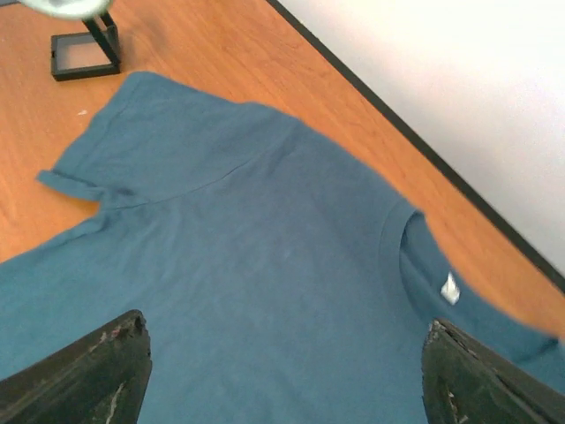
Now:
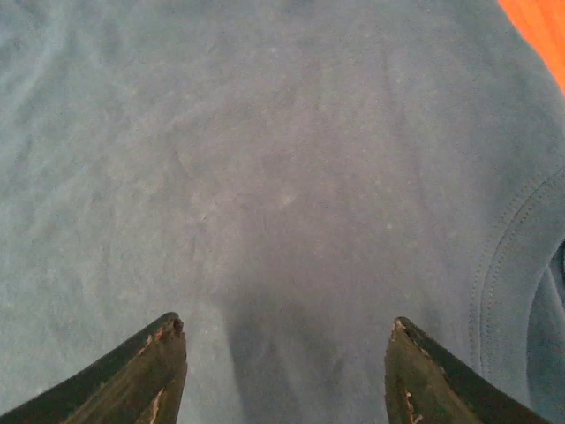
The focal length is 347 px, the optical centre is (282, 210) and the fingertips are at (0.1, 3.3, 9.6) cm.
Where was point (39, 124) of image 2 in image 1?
[180, 251]
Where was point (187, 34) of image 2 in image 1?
[227, 200]
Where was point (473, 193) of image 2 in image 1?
[361, 232]
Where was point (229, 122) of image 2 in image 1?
[254, 230]
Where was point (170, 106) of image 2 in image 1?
[229, 230]
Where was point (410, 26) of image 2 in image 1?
[316, 172]
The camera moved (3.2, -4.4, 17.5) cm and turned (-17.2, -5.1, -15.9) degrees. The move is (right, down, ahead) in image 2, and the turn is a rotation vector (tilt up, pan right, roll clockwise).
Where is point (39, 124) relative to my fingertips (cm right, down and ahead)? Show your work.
Match in image 1: (180, 251)
Lens distortion: small
Without the rotation = (180, 251) rotated by (17.2, 5.1, 15.9) degrees = (218, 122)
Parallax in x = 218 - 39 = 179 px
Pixels from centre = 218 - 282 = -64 px
Depth = (focal length × move right - pixels from centre × move ahead) / parallax = (347 × 3.2 - (-64) × 17.5) / 179 = (1110.4 - (-1120)) / 179 = 2230.4 / 179 = 12.5 cm
Right of the camera = (x - centre x) × depth / focal length = (39 - 282) × 12.5 / 347 = -8.8 cm
Down from the camera = (y - centre y) × depth / focal length = (124 - 210) × 12.5 / 347 = -3.1 cm
Offset = (right, down, depth) - fingertips = (-8.8, -3.1, 12.5) - (0.1, 3.3, 9.6) = (-8.9, -6.4, 2.9) cm
Between the fingers? no
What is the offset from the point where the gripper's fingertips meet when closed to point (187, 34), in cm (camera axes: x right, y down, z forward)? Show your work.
Match in image 1: (227, 200)
Lens distortion: small
Without the rotation = (227, 200) rotated by (17.2, 5.1, 15.9) degrees = (276, 82)
Parallax in x = 276 - 187 = 89 px
Pixels from centre = 276 - 282 = -6 px
Depth = (focal length × move right - pixels from centre × move ahead) / parallax = (347 × 3.2 - (-6) × 17.5) / 89 = (1110.4 - (-105)) / 89 = 1215.4 / 89 = 13.7 cm
Right of the camera = (x - centre x) × depth / focal length = (187 - 282) × 13.7 / 347 = -3.8 cm
Down from the camera = (y - centre y) × depth / focal length = (34 - 210) × 13.7 / 347 = -6.9 cm
Offset = (right, down, depth) - fingertips = (-3.8, -6.9, 13.7) - (0.1, 3.3, 9.6) = (-3.9, -10.2, 4.1) cm
Between the fingers? no
